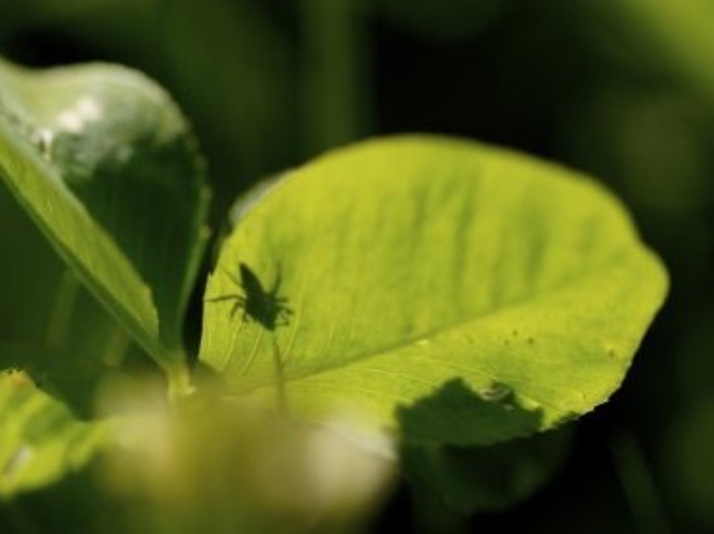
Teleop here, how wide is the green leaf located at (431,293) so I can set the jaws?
14 mm.
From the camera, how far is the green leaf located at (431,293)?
122 mm.
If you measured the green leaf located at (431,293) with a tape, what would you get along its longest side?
21 mm.
